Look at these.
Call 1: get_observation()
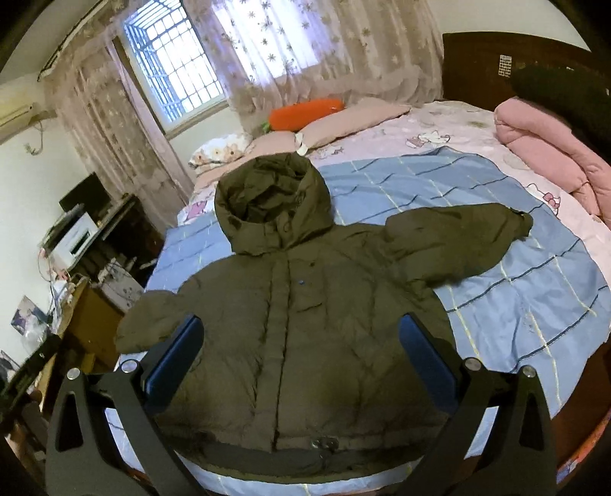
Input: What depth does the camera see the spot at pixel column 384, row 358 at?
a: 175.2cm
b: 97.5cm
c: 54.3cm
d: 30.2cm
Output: d
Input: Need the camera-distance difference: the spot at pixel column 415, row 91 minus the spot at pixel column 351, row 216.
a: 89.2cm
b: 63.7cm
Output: b
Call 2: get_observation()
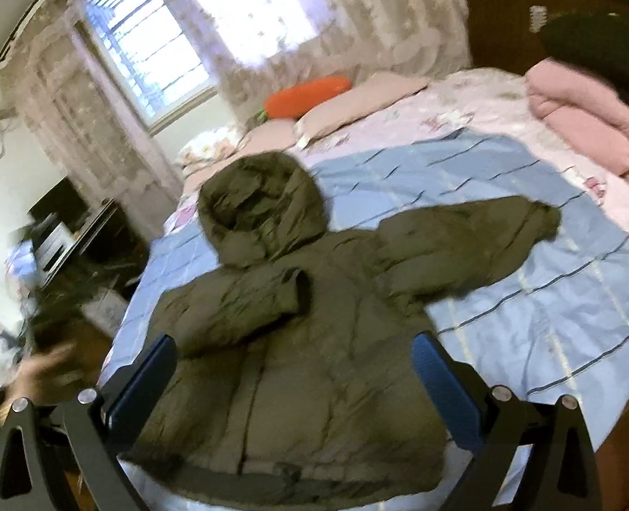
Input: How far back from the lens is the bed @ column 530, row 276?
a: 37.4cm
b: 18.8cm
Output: a
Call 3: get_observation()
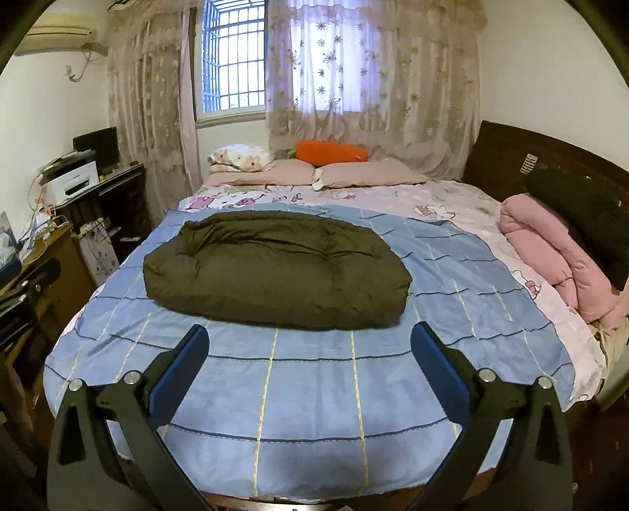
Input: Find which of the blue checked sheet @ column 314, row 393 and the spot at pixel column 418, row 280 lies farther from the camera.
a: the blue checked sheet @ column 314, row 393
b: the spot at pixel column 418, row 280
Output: b
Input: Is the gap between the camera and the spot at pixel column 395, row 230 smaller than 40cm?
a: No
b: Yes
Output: a
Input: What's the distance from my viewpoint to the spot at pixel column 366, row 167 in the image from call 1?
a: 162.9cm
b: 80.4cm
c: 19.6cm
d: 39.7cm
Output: b
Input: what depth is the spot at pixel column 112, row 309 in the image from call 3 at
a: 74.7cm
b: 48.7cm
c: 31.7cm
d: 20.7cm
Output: b
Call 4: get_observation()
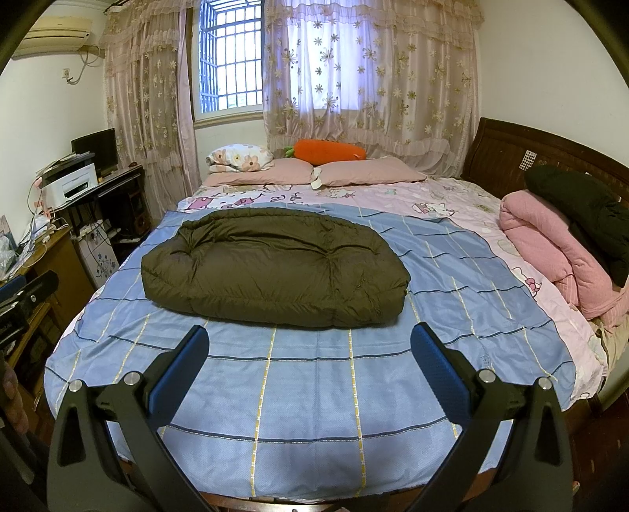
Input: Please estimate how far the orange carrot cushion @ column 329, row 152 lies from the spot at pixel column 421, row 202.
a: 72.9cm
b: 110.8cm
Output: a
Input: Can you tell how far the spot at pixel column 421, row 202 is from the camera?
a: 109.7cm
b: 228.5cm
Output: a
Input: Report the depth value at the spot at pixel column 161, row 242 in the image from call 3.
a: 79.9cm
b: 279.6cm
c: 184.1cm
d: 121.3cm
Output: a
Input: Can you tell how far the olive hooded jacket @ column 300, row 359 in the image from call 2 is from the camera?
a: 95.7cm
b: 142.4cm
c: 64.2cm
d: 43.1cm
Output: d
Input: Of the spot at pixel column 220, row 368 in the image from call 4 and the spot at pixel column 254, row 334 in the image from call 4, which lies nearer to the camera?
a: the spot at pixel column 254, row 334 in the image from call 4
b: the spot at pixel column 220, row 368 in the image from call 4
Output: b
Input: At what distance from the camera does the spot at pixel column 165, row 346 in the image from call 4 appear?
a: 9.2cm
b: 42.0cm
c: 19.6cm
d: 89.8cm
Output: b
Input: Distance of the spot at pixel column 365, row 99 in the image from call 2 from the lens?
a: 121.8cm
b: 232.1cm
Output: a
